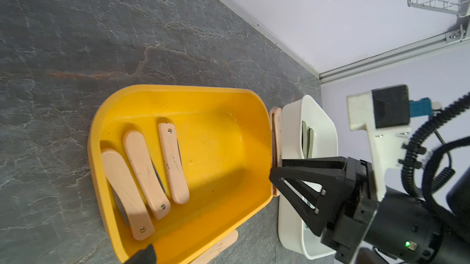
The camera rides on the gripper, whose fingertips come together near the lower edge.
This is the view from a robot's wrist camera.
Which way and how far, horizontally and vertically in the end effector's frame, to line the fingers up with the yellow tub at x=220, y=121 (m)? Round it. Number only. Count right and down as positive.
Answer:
-0.05, 0.03
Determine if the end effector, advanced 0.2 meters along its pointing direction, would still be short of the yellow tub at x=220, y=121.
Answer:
yes
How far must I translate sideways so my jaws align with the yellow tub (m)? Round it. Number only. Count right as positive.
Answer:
-0.05
